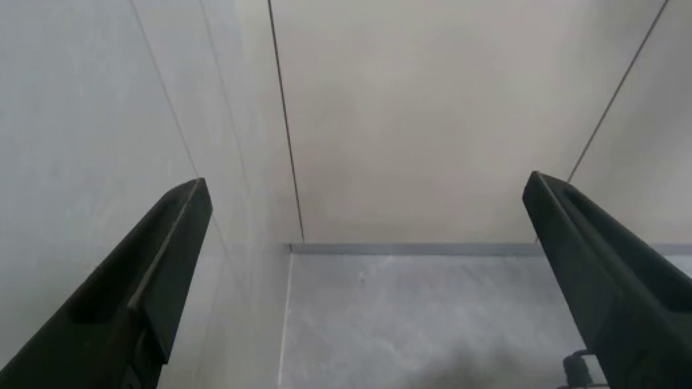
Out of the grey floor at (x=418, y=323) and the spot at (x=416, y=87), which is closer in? the spot at (x=416, y=87)
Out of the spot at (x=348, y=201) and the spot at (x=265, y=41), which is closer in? the spot at (x=265, y=41)
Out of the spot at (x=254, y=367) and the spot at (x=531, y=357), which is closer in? the spot at (x=254, y=367)
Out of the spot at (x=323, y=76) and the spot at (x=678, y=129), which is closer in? the spot at (x=323, y=76)
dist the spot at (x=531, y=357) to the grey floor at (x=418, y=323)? 19.3 centimetres
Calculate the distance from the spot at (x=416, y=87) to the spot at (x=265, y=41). 17.0 centimetres
